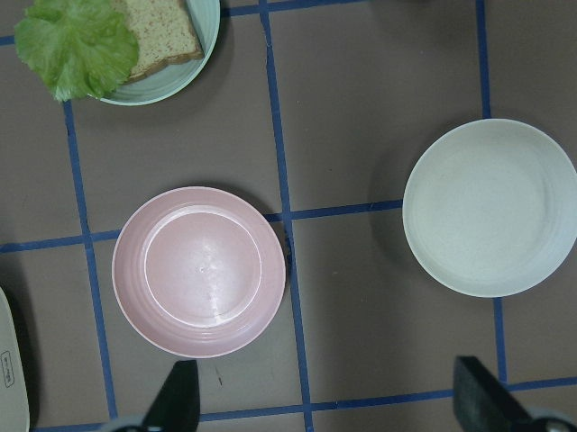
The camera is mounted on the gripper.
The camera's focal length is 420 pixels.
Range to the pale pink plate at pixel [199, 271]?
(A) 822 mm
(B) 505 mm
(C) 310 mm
B
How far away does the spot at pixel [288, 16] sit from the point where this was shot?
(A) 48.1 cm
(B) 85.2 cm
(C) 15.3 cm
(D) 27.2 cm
A
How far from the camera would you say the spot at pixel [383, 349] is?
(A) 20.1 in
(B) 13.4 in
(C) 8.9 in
A
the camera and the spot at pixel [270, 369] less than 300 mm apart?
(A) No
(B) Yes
A
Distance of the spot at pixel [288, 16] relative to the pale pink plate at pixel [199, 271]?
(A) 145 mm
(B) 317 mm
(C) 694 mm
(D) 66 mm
B
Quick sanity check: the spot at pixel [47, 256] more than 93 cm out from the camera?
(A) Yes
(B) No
B
